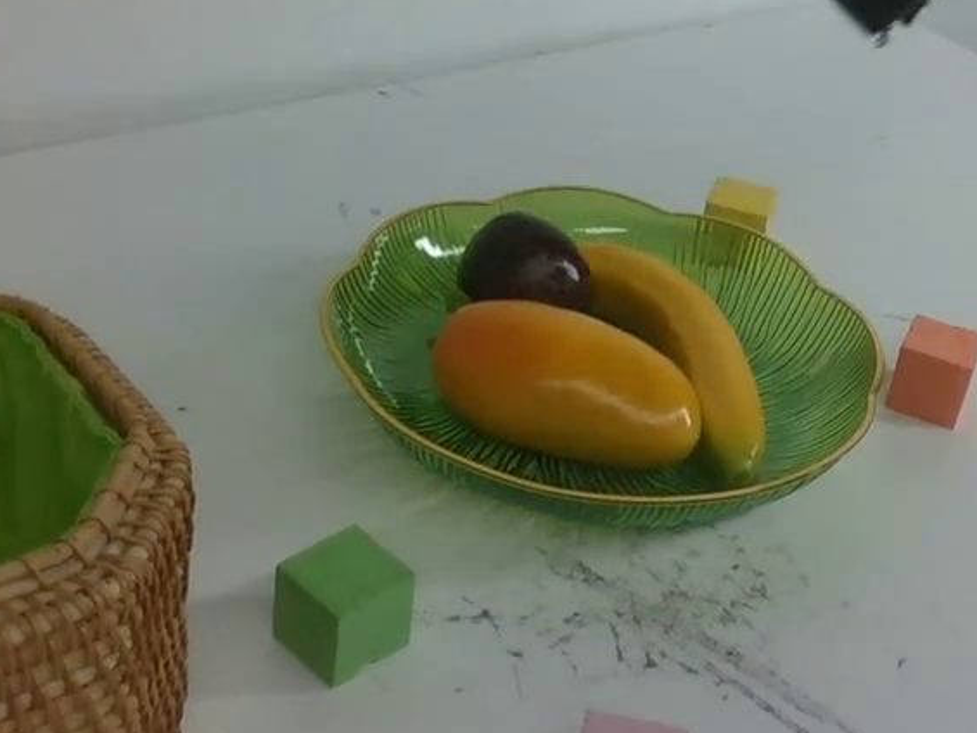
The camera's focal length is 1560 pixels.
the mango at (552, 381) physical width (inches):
2.3
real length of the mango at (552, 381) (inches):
4.5
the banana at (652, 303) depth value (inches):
27.5
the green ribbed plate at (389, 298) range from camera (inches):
28.8
